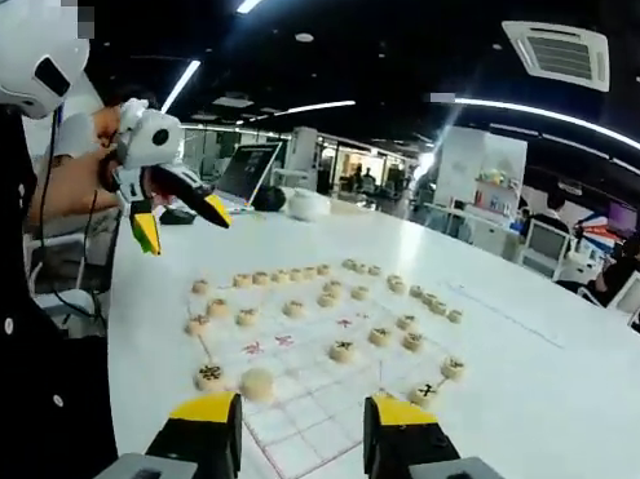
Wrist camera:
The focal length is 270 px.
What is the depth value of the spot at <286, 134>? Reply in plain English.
5786 millimeters or so.

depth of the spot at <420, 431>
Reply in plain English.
Its depth is about 67 millimeters.

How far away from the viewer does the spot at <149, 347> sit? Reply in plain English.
Roughly 212 millimeters.

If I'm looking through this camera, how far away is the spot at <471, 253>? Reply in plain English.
859 millimeters.

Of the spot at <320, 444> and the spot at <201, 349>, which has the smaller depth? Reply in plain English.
The spot at <320, 444> is closest.

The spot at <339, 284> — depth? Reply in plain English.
About 413 millimeters from the camera.

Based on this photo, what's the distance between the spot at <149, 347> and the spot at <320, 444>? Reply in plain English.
Straight line: 183 millimeters.

